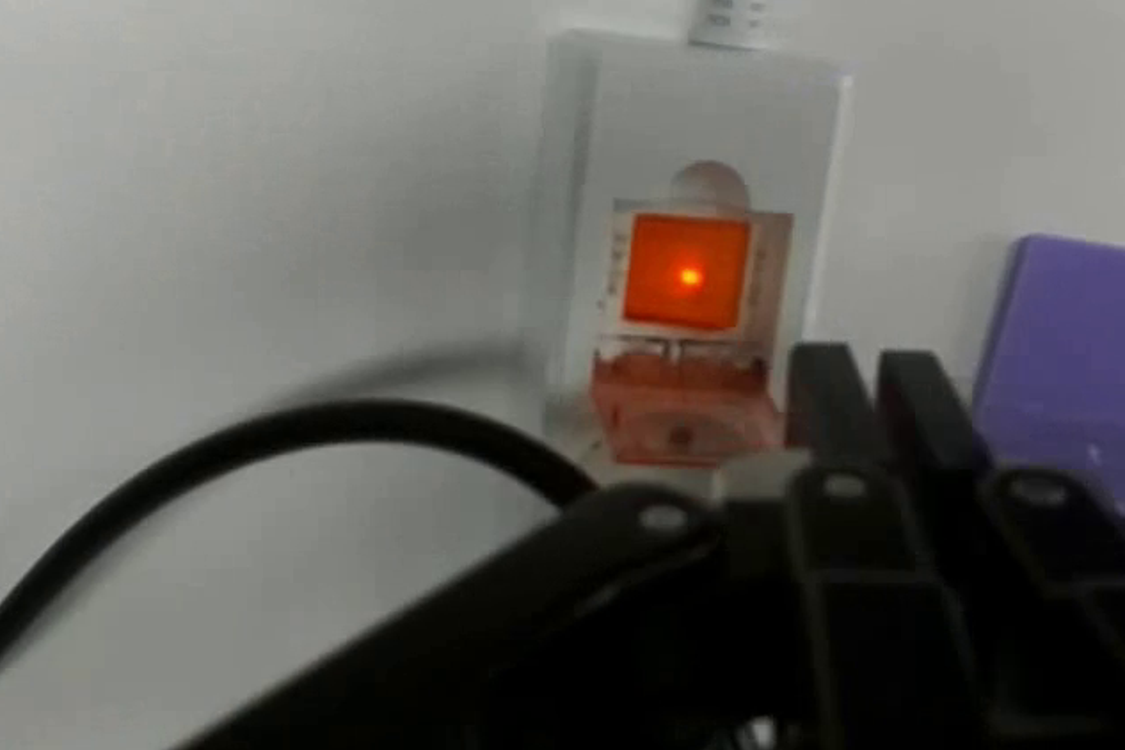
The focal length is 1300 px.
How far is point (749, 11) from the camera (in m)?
0.252
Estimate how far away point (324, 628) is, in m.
0.266
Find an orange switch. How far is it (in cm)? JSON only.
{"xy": [690, 251], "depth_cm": 25.2}
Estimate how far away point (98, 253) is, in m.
0.240
